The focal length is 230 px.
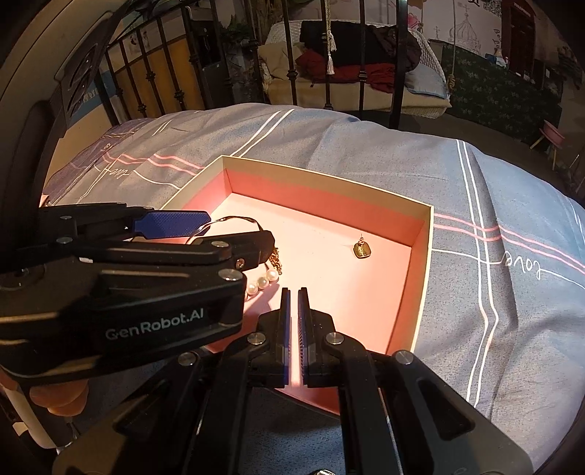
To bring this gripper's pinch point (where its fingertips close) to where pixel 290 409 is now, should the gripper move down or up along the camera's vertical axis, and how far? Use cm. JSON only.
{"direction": "down", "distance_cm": 6.8}

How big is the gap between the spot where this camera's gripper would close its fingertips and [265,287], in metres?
0.04

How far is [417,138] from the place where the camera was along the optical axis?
0.28 m

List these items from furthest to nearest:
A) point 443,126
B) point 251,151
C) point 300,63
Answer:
1. point 443,126
2. point 300,63
3. point 251,151

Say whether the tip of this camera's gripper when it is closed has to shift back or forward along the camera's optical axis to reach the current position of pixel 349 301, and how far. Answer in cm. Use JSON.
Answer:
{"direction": "forward", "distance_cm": 2.4}

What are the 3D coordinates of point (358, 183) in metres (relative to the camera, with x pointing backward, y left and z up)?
(-0.160, -0.050, 0.039)

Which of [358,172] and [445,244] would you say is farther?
[358,172]

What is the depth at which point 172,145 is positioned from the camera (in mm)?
317

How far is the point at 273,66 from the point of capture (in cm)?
105.5

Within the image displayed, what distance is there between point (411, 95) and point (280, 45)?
0.85 meters

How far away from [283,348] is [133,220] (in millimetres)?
109

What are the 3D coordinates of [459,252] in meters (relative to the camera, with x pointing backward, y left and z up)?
(-0.163, -0.153, -0.015)

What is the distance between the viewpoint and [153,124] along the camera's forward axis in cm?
43.3

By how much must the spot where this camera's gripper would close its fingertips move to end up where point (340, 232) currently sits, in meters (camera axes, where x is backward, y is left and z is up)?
(-0.063, -0.041, 0.040)

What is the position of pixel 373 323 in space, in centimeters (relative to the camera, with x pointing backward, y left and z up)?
(-14.0, -5.6, -6.0)

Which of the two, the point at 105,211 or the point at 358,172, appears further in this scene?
the point at 358,172

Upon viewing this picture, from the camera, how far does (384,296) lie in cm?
15.2

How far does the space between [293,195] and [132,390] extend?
216 millimetres

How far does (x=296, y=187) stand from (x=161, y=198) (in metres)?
0.17

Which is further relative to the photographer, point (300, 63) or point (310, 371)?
point (300, 63)

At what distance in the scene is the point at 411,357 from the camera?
0.204ft

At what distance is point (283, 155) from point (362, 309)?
0.673 ft

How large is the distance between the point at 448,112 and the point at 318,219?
7.268 feet

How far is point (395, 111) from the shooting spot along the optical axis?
60.5cm

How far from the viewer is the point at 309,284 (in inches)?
6.52

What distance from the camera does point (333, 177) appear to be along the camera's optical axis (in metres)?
0.17

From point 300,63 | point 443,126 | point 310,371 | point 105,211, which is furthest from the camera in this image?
point 443,126
